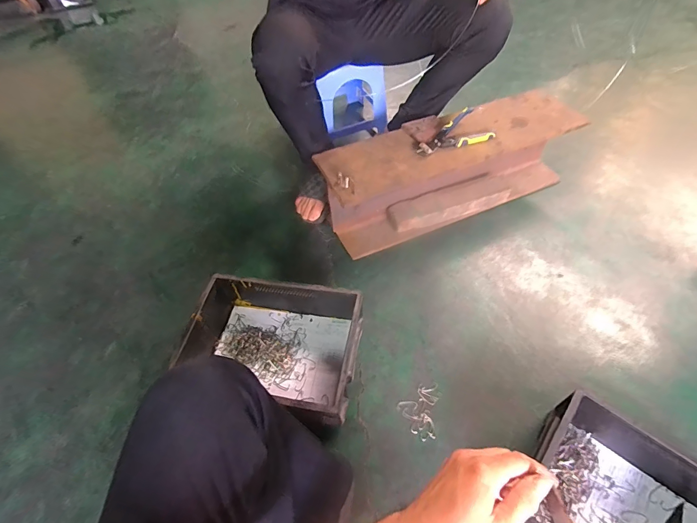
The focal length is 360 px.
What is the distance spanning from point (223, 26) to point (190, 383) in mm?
2051

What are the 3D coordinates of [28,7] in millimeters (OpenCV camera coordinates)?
(-1645, -1302, 1905)

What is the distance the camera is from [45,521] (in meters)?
0.631

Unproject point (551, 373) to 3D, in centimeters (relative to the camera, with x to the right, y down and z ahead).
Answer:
(43.1, 23.7, 75.4)

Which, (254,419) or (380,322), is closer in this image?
(254,419)

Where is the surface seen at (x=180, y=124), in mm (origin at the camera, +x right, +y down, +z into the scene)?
(-632, -512, 1374)

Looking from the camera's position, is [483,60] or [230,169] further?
[230,169]

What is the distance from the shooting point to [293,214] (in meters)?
1.055

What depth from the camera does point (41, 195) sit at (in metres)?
1.194

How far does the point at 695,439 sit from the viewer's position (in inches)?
27.04

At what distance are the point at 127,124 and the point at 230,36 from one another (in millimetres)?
731

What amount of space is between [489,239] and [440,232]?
0.132 meters

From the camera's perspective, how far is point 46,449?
70.9cm

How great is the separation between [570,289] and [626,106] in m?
0.850

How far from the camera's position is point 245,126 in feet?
4.434

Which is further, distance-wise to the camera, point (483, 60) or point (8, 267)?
point (8, 267)

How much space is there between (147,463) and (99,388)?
1.958ft

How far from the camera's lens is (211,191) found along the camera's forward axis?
3.791 ft

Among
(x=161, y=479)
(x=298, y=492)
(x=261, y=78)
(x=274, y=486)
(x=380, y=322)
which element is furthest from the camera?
(x=380, y=322)

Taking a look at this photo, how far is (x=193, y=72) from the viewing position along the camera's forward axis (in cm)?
157.4

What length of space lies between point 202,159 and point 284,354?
79.7 cm

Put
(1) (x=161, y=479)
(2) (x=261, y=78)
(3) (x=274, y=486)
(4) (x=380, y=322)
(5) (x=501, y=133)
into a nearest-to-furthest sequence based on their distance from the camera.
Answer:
(1) (x=161, y=479)
(3) (x=274, y=486)
(2) (x=261, y=78)
(4) (x=380, y=322)
(5) (x=501, y=133)

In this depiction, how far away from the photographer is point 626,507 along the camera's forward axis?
1.989 ft
